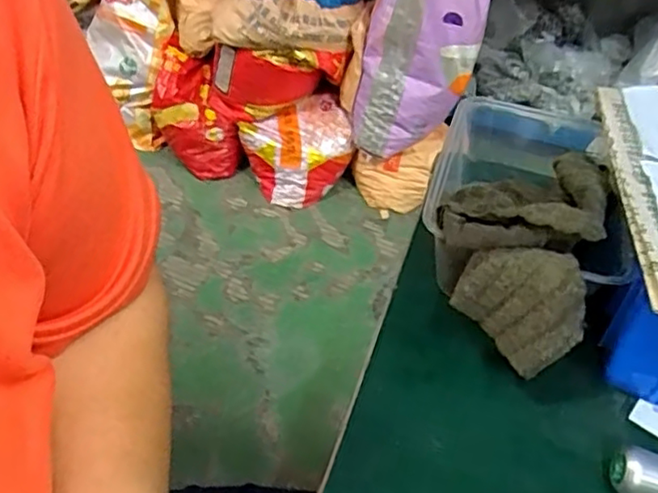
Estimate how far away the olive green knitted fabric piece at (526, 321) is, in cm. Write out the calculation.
Edges: (448, 302), (584, 302)
Actual size ≈ 6.8 cm
Size in pixels = 584 − 448 = 136 px
Focal length ≈ 630 px
Distance from the camera = focal length × actual size / size in pixels = 630 × 6.8 / 136 = 31.5 cm
